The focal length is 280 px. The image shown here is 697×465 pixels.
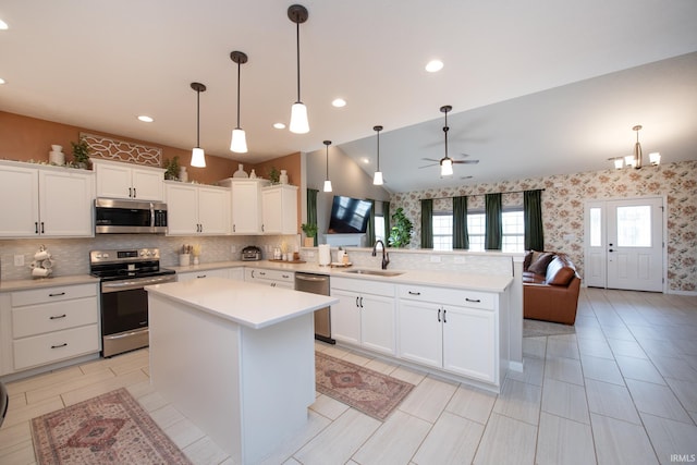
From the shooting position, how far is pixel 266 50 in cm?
206

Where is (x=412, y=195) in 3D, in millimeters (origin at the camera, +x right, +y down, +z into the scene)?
(2077, -1207, 9070)

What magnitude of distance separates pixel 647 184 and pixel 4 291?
10.2 meters

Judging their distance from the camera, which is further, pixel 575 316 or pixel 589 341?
pixel 575 316

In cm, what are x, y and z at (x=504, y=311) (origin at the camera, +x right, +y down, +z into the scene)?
(147, 75, 262)

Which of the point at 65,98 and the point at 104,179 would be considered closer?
the point at 65,98

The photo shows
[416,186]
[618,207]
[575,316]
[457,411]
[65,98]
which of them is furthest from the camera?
[416,186]

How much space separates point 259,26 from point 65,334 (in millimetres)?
3520

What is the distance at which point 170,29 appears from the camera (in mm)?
1842

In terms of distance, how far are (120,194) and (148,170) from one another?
0.46 metres

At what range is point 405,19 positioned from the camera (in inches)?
69.6

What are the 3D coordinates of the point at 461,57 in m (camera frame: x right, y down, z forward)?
(0.88, -1.37, 2.17)

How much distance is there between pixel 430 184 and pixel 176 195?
6.64m

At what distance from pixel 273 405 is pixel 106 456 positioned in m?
1.06

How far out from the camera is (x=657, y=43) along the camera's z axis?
6.65 feet

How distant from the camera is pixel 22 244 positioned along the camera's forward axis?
10.1 ft

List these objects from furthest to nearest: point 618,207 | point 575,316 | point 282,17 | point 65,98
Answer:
point 618,207, point 575,316, point 65,98, point 282,17

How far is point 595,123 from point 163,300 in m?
6.71

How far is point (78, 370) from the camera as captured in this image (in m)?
2.85

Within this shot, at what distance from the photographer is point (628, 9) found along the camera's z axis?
1.70 m

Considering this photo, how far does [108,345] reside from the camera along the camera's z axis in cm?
310

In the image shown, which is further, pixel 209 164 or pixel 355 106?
pixel 209 164

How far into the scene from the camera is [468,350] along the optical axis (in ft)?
7.94
